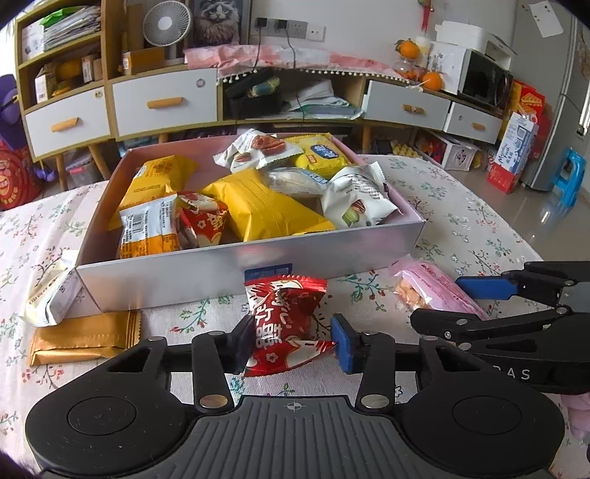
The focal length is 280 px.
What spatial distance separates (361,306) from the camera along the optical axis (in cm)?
18.9

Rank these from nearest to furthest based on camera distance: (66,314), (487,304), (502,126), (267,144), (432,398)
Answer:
(432,398)
(66,314)
(487,304)
(267,144)
(502,126)

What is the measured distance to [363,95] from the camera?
925 mm

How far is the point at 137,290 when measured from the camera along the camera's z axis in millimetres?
155

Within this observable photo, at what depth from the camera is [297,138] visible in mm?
295

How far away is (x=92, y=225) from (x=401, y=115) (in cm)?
116.9

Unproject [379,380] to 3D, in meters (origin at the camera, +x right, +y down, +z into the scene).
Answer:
(0.024, 0.035, 0.069)

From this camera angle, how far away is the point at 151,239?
0.17 metres

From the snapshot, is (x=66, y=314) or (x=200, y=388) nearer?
(x=200, y=388)

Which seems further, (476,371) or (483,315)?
(483,315)

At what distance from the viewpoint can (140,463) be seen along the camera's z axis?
3.5cm

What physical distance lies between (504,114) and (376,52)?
0.83m

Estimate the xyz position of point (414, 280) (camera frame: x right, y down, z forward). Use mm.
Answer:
(82, 18, 179)

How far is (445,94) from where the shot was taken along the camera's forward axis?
0.98 metres

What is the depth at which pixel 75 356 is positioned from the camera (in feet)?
0.42

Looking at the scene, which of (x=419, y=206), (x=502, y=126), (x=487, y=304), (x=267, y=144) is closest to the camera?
(x=487, y=304)

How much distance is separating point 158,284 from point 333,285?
4.81 inches

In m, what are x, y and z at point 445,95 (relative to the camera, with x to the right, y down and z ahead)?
(0.693, -0.740, 0.979)

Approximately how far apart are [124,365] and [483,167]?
1846 mm

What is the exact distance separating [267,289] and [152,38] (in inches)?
41.12

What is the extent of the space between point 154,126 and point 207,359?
96.3cm

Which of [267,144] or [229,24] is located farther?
[229,24]

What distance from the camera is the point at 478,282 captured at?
17.9cm
